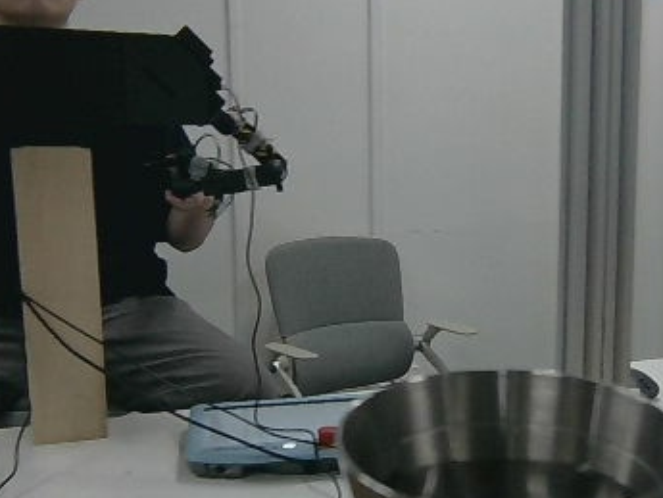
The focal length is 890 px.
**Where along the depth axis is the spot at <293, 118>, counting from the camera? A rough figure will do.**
It's roughly 2.7 meters from the lens.

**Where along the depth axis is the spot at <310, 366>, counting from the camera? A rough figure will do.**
It's roughly 2.4 meters from the lens.

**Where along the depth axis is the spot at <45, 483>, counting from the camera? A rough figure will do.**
It's roughly 1.1 meters from the lens.

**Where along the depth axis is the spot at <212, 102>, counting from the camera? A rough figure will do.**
It's roughly 1.3 meters from the lens.

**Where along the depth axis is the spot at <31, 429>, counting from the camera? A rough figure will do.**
It's roughly 1.3 meters from the lens.

